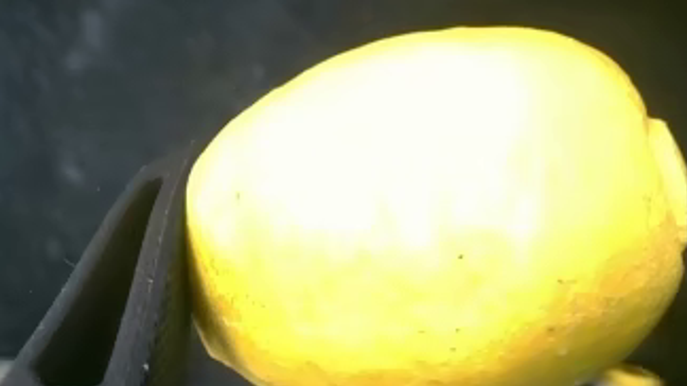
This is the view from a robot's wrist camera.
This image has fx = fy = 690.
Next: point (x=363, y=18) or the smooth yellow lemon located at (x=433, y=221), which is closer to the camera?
the smooth yellow lemon located at (x=433, y=221)
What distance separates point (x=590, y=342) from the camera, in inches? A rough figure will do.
about 3 in
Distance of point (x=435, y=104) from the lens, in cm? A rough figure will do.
about 9 cm
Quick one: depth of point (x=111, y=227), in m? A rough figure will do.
about 0.10 m
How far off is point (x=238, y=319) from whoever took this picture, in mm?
about 94 mm
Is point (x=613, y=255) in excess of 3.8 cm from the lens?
yes
